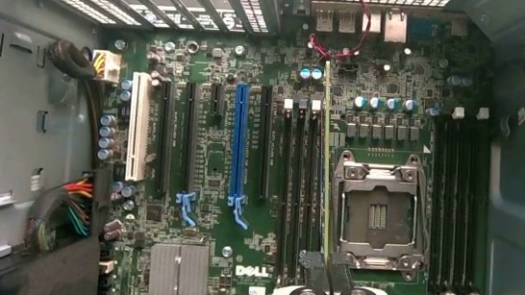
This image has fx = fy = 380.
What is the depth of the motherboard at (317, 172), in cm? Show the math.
Physical size ~ 29.1 cm
Edge pixels: (113, 185), (471, 163)
Size in the image = sqrt((471 - 113)**2 + (185 - 163)**2) = 359 px
Distance = focal length * physical size / size in the image = 380 * 29.1 / 359 = 30.8 cm
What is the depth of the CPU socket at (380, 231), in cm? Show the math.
Physical size ~ 8.4 cm
Edge pixels: (380, 164), (380, 269)
Size in the image = 269 - 164 = 105 px
Distance = focal length * physical size / size in the image = 380 * 8.4 / 105 = 30.4 cm
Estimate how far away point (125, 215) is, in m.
0.305
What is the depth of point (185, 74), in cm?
31.3
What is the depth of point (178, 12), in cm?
26.8
